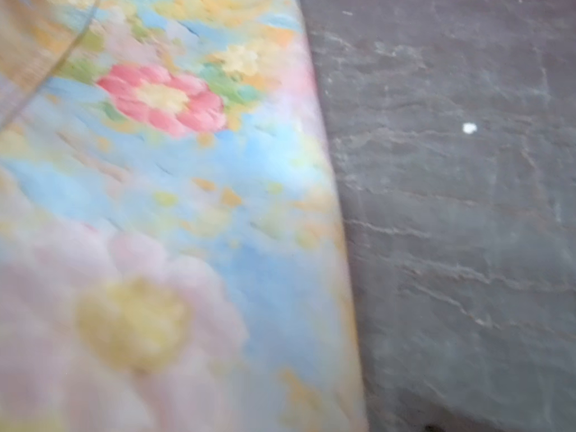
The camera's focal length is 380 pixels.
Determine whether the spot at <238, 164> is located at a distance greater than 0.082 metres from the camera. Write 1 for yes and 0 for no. 1
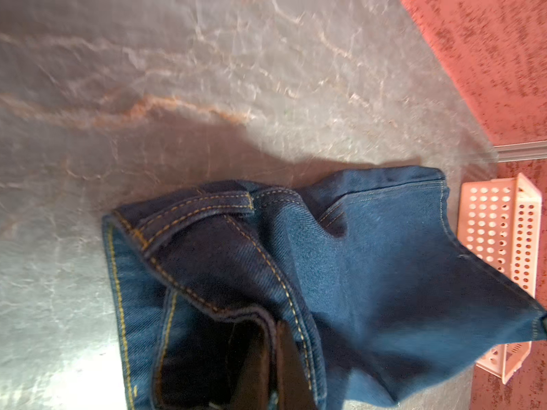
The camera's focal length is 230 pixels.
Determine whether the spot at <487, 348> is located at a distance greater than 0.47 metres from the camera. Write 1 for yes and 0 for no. 0
